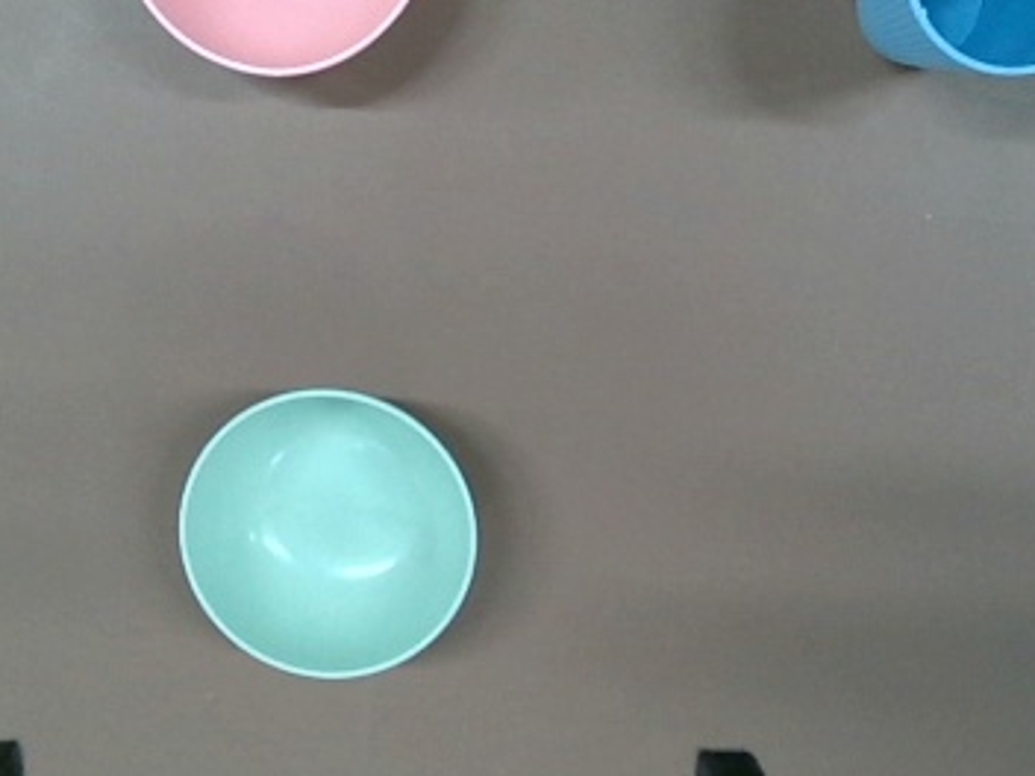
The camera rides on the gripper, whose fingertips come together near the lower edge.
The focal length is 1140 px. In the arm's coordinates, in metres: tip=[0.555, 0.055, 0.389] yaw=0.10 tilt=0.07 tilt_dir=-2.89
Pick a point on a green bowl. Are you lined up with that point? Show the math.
Green bowl: pixel (324, 524)
Going straight down, the gripper lands at: (473, 381)
Offset right in the image ≈ -0.074 m
Offset up in the image ≈ -0.071 m
Image right, in the arm's axes = (cos(yaw), sin(yaw)) = (cos(0.10), sin(0.10)) = (0.995, 0.100)
Image up, in the arm's axes = (-sin(yaw), cos(yaw)) = (-0.100, 0.995)
Move = offset right · image right + offset up · image up = -0.074 · (0.995, 0.100) + (-0.071) · (-0.100, 0.995) = (-0.067, -0.078) m
Target = tip + move = (0.555, 0.055) + (-0.067, -0.078) = (0.488, -0.023) m
Distance to move = √((-0.067)² + (-0.078)²) = 0.103 m
Lined up (within 0.02 m)? 0.103 ≥ 0.02, so no
